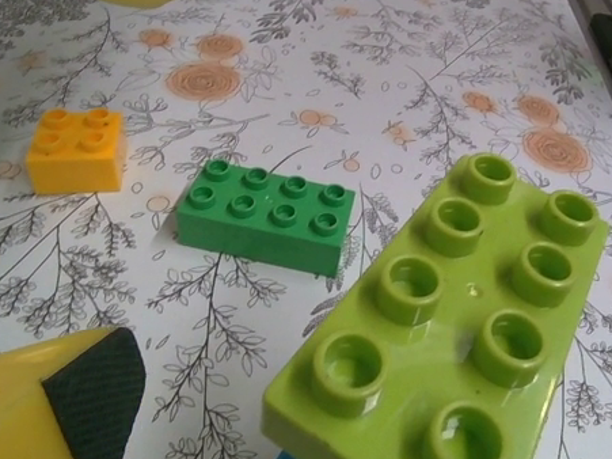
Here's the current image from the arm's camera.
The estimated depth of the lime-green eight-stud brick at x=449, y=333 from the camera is three inches.
